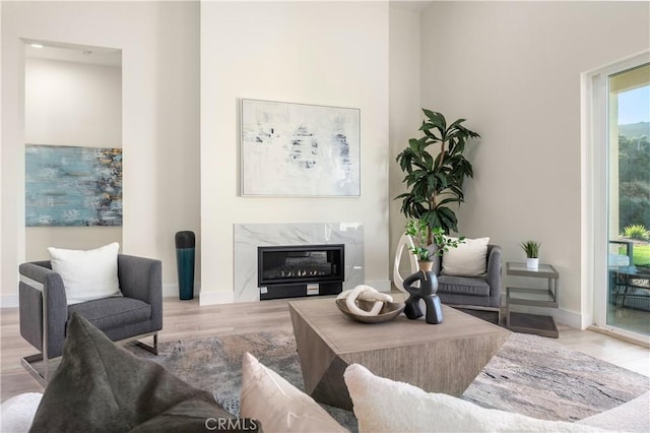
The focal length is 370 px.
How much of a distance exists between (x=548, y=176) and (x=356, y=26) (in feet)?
10.0

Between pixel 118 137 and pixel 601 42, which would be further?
pixel 118 137

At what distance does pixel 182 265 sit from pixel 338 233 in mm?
1980

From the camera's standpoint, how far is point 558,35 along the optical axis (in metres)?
3.61

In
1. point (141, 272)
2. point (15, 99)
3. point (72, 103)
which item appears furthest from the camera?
point (72, 103)

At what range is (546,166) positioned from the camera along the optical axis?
373cm

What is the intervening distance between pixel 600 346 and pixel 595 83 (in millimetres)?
2329

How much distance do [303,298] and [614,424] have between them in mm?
4102

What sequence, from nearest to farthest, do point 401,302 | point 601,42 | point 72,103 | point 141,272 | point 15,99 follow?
1. point 401,302
2. point 141,272
3. point 601,42
4. point 15,99
5. point 72,103

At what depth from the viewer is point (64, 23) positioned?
4.21 metres

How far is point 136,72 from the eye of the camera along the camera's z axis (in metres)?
4.47

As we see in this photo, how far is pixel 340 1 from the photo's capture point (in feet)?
15.9

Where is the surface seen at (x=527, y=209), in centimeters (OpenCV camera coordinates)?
(218, -7, 396)

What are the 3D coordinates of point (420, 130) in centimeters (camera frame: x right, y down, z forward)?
(133, -119, 511)

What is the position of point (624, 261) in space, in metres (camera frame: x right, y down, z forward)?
(2.61, 0.39, 3.21)

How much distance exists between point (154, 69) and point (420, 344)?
4500 millimetres

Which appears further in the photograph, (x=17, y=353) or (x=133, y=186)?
(x=133, y=186)

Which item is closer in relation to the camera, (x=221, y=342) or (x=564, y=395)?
(x=564, y=395)

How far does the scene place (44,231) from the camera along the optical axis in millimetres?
5422

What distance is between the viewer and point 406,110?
571 centimetres

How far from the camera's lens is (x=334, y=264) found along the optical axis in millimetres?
4887

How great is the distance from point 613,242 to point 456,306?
1476mm
